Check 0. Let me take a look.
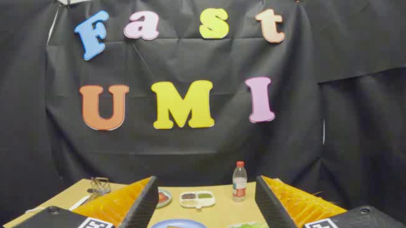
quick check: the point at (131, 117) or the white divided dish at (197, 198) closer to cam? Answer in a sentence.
Between the white divided dish at (197, 198) and the point at (131, 117), the nearer to the camera turns out to be the white divided dish at (197, 198).
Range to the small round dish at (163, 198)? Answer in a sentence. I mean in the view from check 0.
Relative to the camera, the small round dish at (163, 198) sits at a depth of 0.854 m.
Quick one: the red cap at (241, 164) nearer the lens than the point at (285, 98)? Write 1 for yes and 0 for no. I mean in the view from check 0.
1
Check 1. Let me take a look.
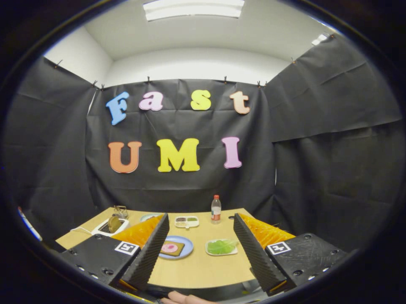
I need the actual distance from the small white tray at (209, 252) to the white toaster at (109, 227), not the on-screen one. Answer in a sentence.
The white toaster at (109, 227) lies at a distance from the small white tray at (209, 252) of about 0.441 m.
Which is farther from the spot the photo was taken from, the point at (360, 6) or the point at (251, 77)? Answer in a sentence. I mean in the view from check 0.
Looking at the point at (360, 6) and the point at (251, 77), the one further back is the point at (251, 77).
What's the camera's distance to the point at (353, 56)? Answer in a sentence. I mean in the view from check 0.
The camera sees the point at (353, 56) at a depth of 0.828 m.
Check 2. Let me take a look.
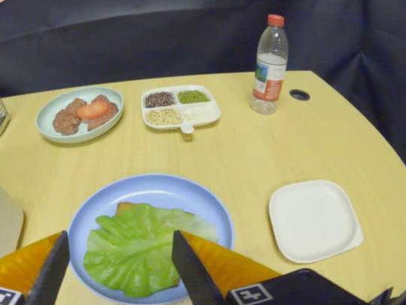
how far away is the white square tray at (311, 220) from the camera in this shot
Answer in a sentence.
The white square tray at (311, 220) sits 0.312 m from the camera.
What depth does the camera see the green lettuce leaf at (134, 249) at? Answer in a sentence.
From the lens, the green lettuce leaf at (134, 249) is about 0.249 m away.
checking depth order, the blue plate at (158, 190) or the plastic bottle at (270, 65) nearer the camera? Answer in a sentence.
From the camera's viewpoint, the closer of the blue plate at (158, 190) and the plastic bottle at (270, 65) is the blue plate.
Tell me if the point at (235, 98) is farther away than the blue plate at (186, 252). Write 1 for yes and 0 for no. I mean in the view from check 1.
1
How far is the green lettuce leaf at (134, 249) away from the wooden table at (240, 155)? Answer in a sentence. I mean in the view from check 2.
The green lettuce leaf at (134, 249) and the wooden table at (240, 155) are 0.250 m apart.
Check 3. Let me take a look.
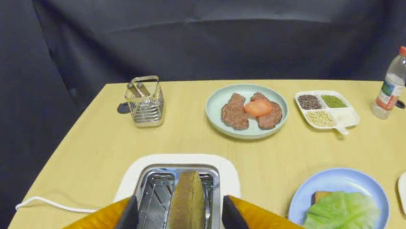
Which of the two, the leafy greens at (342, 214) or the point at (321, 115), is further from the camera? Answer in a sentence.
In terms of distance to the camera, between the leafy greens at (342, 214) and the point at (321, 115) the larger belongs to the point at (321, 115).
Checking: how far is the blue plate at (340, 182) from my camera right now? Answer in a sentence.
The blue plate at (340, 182) is at a depth of 0.324 m.
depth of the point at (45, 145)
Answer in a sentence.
Measured from the camera, the point at (45, 145) is 0.683 m away.
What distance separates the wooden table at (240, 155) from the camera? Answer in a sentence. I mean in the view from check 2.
The scene depth at the wooden table at (240, 155) is 0.421 m.
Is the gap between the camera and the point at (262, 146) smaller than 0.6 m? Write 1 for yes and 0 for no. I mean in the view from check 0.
0
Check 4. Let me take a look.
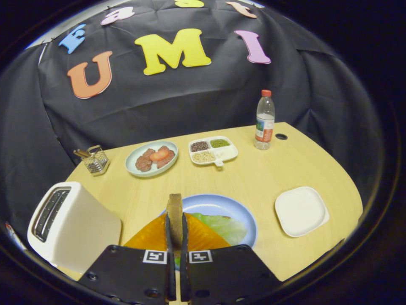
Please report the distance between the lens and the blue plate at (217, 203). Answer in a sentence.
The camera is separated from the blue plate at (217, 203) by 0.280 m.
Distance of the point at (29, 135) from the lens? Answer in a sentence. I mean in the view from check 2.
Looking through the camera, the point at (29, 135) is about 0.424 m away.
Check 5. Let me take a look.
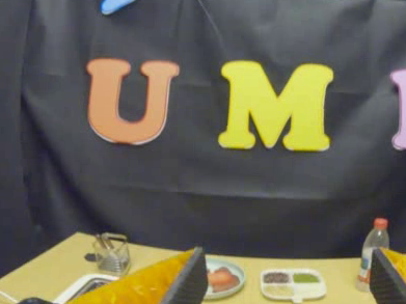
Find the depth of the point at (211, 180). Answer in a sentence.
The scene depth at the point at (211, 180) is 1.073 m.
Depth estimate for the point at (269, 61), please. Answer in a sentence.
The distance between the lens and the point at (269, 61) is 1.004 m.
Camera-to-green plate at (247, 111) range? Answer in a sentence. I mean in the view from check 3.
The camera's distance to the green plate at (247, 111) comes out to 0.510 m.
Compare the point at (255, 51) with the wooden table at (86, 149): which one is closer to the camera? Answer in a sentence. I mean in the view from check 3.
Checking the point at (255, 51) against the wooden table at (86, 149), the one with less depth is the wooden table at (86, 149).
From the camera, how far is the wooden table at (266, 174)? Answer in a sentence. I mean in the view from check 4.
The scene depth at the wooden table at (266, 174) is 0.365 m.
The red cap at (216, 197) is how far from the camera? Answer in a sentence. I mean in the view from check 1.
The red cap at (216, 197) lies at roughly 0.776 m from the camera.
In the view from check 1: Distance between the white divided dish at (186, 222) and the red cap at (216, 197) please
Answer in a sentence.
The white divided dish at (186, 222) and the red cap at (216, 197) sit about 0.281 m from each other.
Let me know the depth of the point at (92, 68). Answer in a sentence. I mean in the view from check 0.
The distance from the camera to the point at (92, 68) is 1.099 m.
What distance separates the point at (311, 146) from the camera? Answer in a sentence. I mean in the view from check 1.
The point at (311, 146) has a depth from the camera of 0.737 m.
